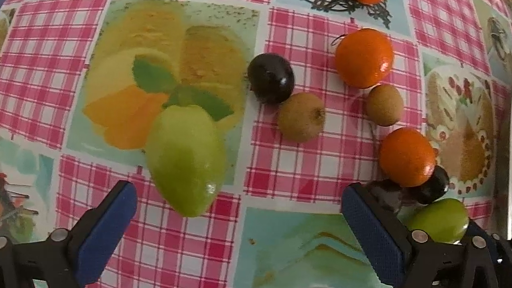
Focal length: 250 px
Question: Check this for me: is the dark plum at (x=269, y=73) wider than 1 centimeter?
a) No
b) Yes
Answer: b

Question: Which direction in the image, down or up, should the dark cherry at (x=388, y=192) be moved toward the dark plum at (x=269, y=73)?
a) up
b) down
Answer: a

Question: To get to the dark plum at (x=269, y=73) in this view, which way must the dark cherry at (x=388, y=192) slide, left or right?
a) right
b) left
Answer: b

